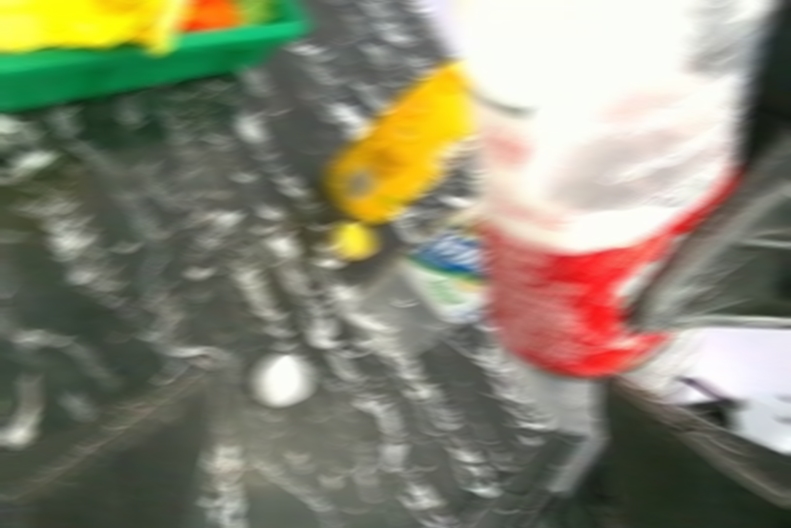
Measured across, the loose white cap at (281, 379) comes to 37 mm.
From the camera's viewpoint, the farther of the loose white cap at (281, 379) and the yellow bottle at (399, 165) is the yellow bottle.
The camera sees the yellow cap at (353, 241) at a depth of 549 mm.
